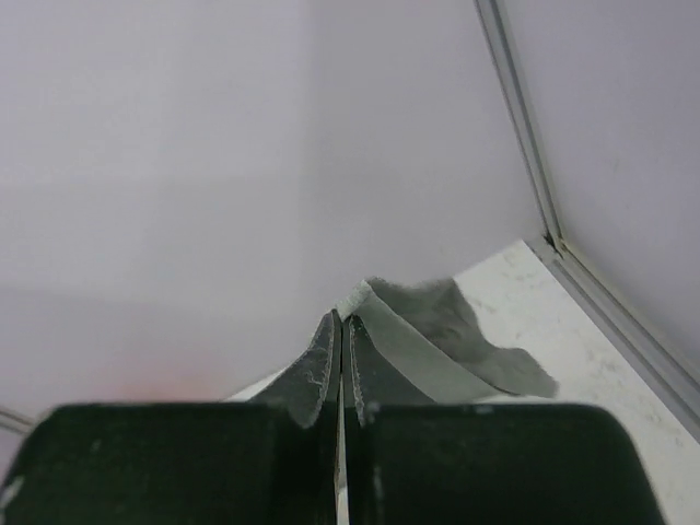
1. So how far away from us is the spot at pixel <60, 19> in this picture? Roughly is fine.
approximately 20 inches
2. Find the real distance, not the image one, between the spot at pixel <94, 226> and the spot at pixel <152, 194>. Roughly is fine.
approximately 5 inches
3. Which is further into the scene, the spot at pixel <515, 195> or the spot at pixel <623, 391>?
the spot at pixel <515, 195>
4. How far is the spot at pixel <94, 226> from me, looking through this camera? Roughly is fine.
approximately 27 inches
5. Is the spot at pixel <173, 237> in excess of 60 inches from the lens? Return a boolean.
false
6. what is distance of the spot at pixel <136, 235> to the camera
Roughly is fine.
approximately 28 inches
